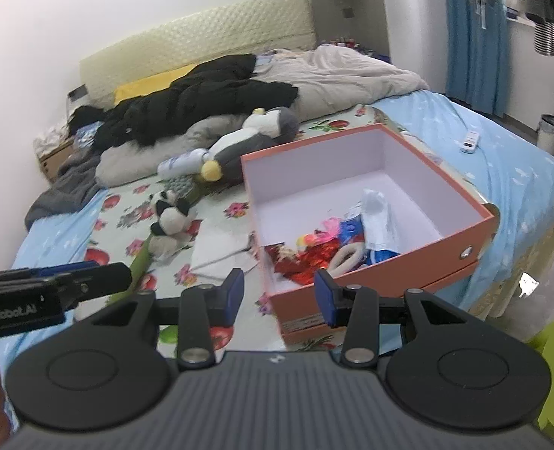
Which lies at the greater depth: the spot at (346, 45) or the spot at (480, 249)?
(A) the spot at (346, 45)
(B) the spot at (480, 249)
(A) the spot at (346, 45)
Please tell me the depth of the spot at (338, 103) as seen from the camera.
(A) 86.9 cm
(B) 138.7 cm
(A) 86.9 cm
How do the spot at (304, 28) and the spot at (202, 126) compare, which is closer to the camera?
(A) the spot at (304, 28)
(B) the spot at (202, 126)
(B) the spot at (202, 126)
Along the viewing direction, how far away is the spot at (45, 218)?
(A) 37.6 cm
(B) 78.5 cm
(B) 78.5 cm
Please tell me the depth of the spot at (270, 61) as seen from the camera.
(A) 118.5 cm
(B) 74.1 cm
(A) 118.5 cm
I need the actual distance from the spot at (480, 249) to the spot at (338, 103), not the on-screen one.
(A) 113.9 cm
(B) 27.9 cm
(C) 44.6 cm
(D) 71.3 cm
(D) 71.3 cm
